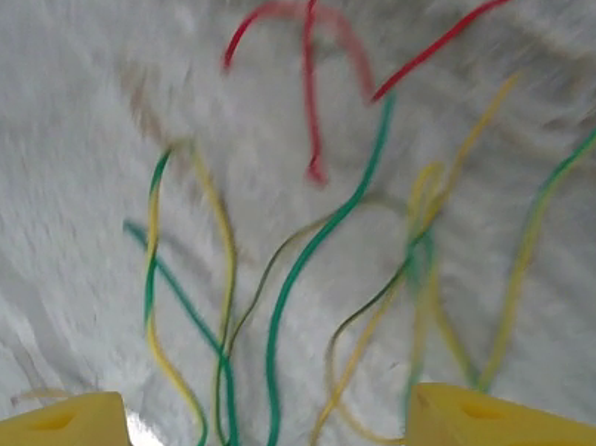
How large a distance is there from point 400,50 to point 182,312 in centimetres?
14.3

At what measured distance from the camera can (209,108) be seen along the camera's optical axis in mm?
257

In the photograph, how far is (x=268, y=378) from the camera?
0.740 feet

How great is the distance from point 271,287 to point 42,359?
109mm

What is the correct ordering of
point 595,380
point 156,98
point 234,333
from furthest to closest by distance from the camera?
point 156,98 → point 234,333 → point 595,380

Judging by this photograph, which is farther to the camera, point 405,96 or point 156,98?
point 156,98

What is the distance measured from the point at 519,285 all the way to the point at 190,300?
5.06 inches

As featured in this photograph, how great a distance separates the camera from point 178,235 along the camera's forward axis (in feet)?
0.81

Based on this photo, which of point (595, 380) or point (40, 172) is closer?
point (595, 380)

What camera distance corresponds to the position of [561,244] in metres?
0.22

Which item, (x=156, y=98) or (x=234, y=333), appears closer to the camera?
(x=234, y=333)

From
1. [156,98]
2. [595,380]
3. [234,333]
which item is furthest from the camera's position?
[156,98]

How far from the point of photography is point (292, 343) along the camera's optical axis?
9.02 inches

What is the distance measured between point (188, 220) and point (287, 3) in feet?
0.36

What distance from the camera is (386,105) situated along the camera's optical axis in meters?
0.24

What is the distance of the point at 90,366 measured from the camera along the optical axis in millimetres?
245

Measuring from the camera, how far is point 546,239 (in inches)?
8.54

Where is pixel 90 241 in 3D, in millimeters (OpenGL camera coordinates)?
(-94, -8, -257)

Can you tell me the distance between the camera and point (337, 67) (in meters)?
0.25

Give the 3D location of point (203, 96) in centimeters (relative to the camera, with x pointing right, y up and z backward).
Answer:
(-4.3, 5.8, -25.9)

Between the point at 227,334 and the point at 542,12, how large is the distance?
181 millimetres

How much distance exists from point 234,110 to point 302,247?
0.07 meters

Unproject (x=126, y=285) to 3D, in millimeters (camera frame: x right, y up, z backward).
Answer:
(-75, -27, -249)
